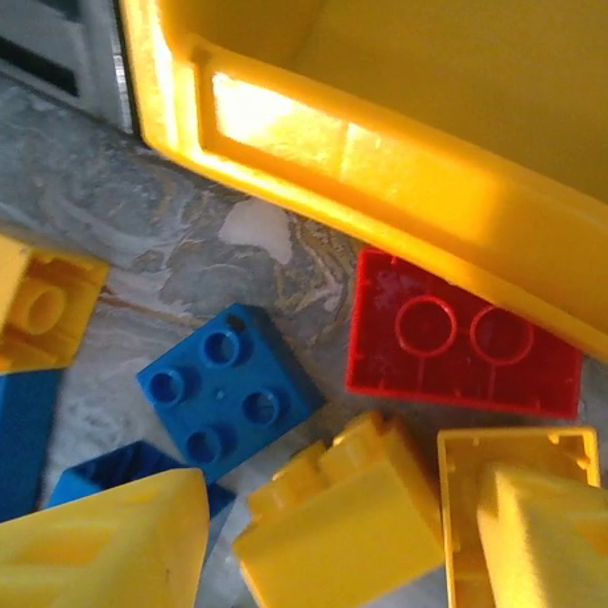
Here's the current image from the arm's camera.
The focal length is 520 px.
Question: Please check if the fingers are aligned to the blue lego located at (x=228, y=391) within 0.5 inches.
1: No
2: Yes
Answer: 1: No

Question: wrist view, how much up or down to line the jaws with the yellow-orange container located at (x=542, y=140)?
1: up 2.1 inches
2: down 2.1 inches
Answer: 1: up 2.1 inches

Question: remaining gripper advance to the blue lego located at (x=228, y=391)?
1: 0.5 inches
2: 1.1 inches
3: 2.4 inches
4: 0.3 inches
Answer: 2: 1.1 inches

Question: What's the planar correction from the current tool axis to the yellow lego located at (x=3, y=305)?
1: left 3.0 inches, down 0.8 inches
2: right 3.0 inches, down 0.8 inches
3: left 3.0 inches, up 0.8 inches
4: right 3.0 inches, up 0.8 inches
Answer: 3: left 3.0 inches, up 0.8 inches

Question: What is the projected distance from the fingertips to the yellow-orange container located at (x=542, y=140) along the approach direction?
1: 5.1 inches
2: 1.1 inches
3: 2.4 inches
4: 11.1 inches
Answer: 3: 2.4 inches

